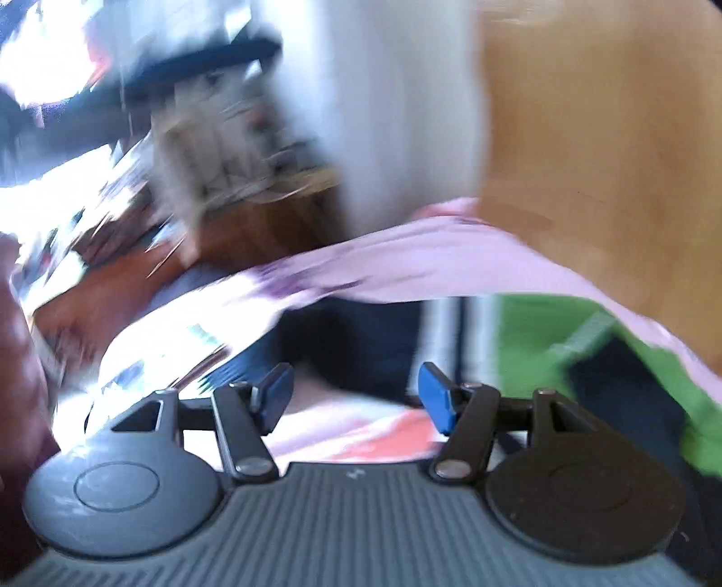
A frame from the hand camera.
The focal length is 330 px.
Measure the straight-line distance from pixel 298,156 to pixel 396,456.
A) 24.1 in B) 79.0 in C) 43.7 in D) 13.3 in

A

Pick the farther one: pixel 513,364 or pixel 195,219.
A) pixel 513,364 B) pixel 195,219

B

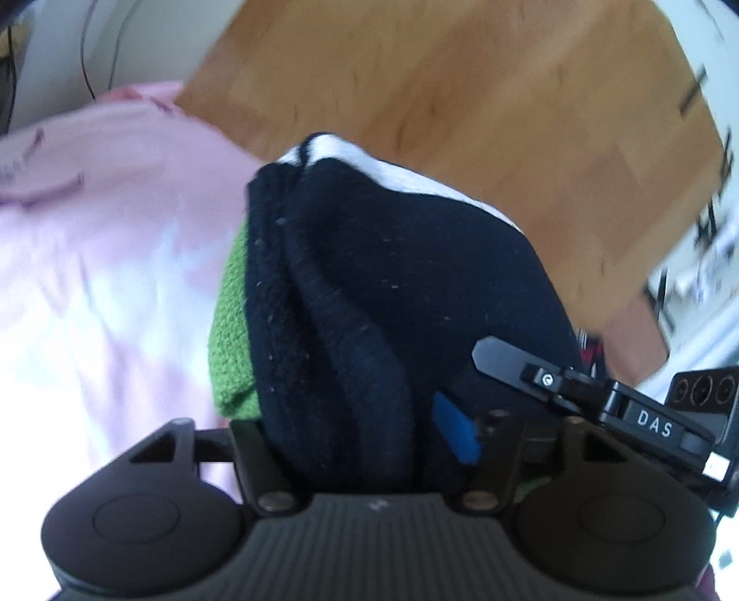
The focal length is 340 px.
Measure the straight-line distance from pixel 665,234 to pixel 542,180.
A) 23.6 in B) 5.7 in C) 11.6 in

C

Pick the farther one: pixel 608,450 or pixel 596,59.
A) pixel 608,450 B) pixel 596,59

B

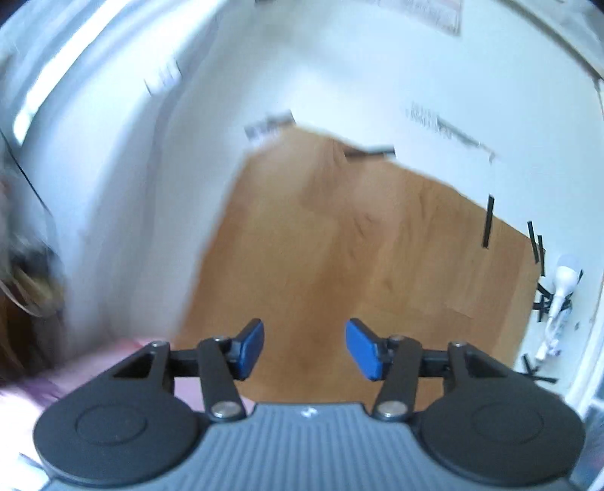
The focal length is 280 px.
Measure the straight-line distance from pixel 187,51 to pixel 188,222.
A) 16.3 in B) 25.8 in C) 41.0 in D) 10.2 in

A

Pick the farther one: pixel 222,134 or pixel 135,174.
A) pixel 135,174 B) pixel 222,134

B

